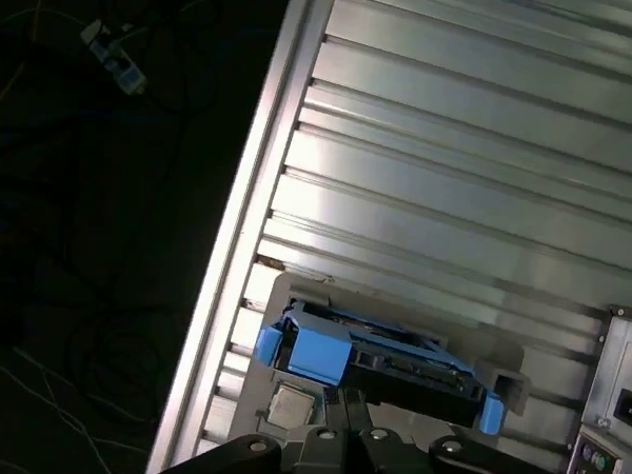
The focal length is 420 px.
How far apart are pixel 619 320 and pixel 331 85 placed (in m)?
0.310

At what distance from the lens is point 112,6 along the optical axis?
1187 mm

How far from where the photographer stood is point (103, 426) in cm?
119.5

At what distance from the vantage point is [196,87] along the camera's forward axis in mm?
1197

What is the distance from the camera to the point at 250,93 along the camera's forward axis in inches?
47.19

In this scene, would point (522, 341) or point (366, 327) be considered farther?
point (522, 341)

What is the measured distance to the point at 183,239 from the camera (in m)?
1.188

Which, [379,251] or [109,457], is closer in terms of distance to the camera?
[379,251]

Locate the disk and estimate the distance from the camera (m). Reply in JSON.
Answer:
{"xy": [383, 364], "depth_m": 0.198}

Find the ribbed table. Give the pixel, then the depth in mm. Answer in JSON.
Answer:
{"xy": [451, 147], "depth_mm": 356}

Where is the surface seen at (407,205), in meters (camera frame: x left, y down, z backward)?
(-0.078, -0.026, -0.356)

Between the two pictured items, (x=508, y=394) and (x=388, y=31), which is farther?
(x=388, y=31)

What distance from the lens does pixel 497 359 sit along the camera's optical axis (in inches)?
13.52

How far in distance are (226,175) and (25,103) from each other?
60.1cm

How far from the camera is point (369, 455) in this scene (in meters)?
0.100

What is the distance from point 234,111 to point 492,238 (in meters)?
0.995

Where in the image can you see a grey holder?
(501, 360)

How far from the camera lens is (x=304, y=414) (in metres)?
0.330

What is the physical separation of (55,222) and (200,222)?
1.375 feet

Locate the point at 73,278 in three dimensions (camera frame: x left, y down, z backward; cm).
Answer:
(70.1, 12.0, -118.9)
